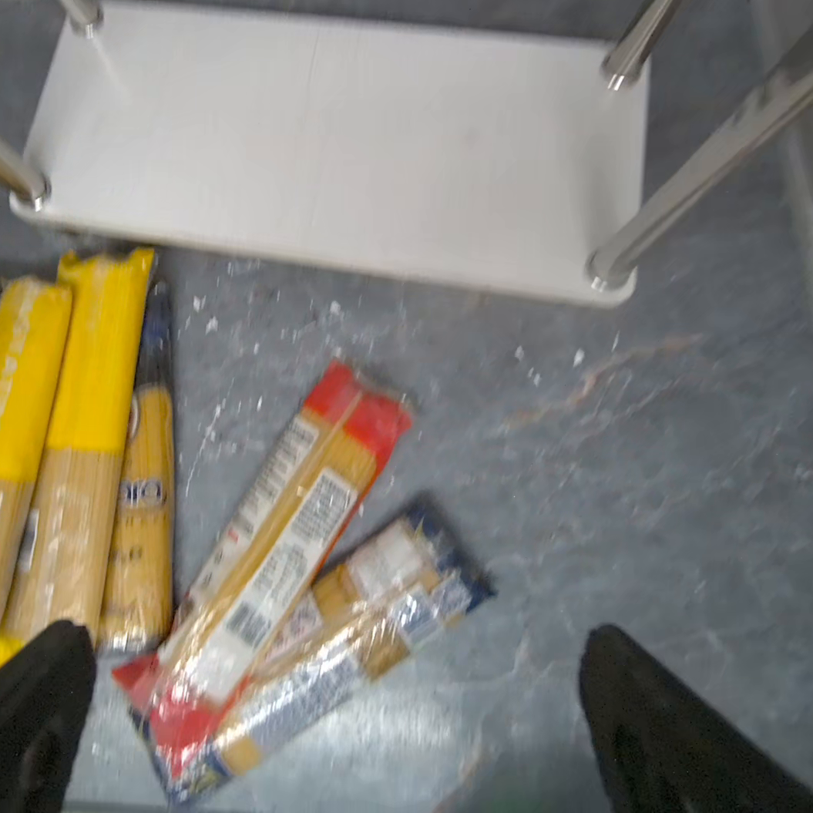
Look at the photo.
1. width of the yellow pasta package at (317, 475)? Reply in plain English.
Around 7.2 centimetres, I'd say.
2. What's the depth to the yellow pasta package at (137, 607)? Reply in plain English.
I'd estimate 39.0 centimetres.
